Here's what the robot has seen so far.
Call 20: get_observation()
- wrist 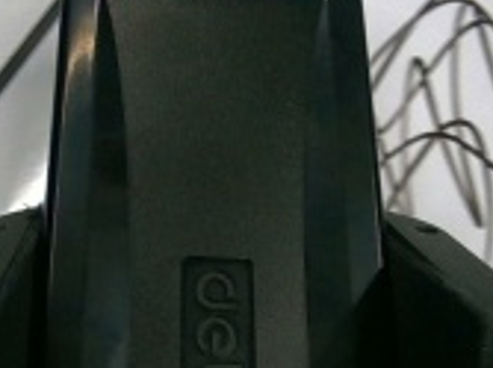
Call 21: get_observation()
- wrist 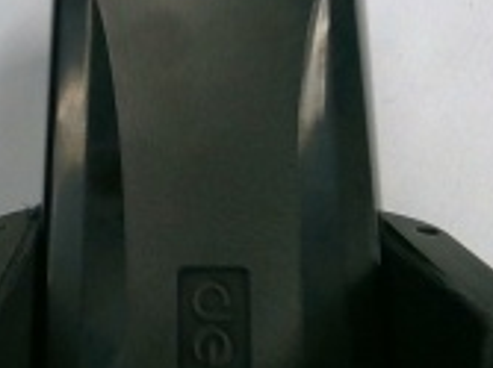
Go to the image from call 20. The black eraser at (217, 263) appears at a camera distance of 8cm.
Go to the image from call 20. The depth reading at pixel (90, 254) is 8cm.
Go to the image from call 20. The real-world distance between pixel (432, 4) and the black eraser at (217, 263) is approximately 9cm.
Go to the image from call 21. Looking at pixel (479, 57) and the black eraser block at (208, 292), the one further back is pixel (479, 57).
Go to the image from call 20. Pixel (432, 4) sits 15cm from the camera.
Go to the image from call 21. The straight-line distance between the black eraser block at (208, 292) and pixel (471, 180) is 8cm.
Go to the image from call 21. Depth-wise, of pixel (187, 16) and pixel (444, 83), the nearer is pixel (187, 16).
